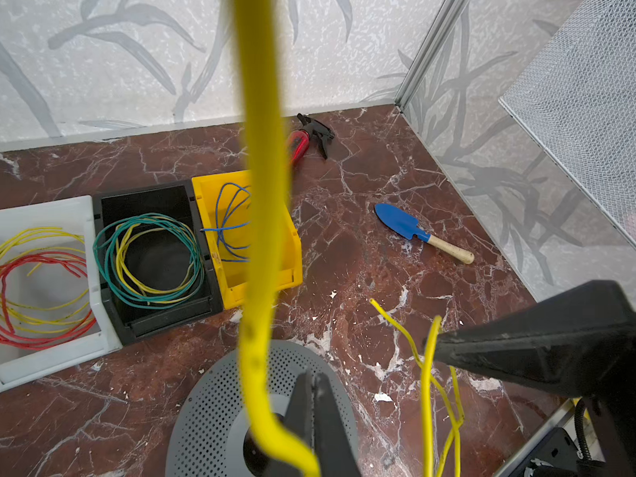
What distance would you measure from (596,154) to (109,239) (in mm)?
701

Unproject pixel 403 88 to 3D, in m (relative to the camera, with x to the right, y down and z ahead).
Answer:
(0.246, -0.401, 0.768)

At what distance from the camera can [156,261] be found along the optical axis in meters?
0.399

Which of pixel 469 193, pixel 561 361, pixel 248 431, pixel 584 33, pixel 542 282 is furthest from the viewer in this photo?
pixel 469 193

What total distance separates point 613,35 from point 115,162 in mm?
810

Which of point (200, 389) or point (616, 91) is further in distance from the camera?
point (616, 91)

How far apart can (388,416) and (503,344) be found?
333 mm

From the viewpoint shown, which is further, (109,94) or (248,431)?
(109,94)

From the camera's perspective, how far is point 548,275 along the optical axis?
59.6 cm

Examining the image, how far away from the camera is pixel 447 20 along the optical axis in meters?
0.621

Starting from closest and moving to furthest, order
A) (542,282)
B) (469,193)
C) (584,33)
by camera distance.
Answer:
1. (584,33)
2. (542,282)
3. (469,193)

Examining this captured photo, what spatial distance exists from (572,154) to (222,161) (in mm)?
594

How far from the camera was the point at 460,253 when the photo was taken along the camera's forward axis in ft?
1.729

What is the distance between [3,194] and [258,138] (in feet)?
1.879

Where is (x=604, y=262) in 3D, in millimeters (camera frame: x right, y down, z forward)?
(539, 41, 511)

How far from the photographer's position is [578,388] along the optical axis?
134 millimetres

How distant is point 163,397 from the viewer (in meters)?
0.333

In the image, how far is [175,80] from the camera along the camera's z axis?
491 mm

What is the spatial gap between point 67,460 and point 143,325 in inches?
5.69

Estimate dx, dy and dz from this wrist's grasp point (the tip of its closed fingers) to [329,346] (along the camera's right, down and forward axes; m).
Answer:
(0.020, 0.104, 0.317)

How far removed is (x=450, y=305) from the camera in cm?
50.1

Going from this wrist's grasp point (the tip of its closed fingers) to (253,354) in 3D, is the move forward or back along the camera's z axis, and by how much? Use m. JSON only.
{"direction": "back", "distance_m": 0.031}

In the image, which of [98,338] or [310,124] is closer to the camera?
[98,338]

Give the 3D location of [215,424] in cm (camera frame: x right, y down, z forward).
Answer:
(-10.8, 18.3, 28.1)

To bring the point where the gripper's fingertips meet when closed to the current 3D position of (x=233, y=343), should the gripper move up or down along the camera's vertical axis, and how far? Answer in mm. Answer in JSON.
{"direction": "down", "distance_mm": 89}

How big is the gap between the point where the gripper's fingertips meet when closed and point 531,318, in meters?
0.099

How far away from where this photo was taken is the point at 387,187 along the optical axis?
1.954ft
